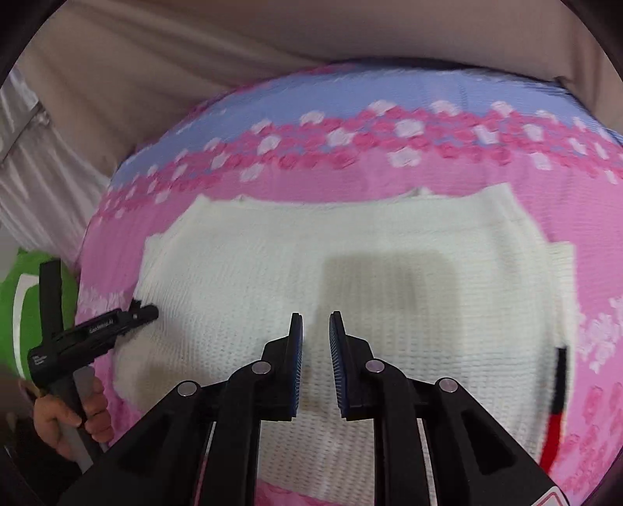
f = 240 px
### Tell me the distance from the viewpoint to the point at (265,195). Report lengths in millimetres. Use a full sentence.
From the viewpoint of this photo, the point at (265,195) is 272 mm away.

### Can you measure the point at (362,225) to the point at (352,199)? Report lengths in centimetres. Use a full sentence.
A straight line from the point at (362,225) to the point at (352,199) would be 3.9 cm long.

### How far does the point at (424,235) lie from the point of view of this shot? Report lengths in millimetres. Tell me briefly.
The point at (424,235) is at a depth of 188 mm.

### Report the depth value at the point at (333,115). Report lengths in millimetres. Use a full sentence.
Looking through the camera, the point at (333,115) is about 302 mm away.

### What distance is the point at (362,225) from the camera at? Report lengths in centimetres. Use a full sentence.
From the lens, the point at (362,225) is about 20.8 cm away.

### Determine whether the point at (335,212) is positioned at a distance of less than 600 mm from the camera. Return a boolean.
True

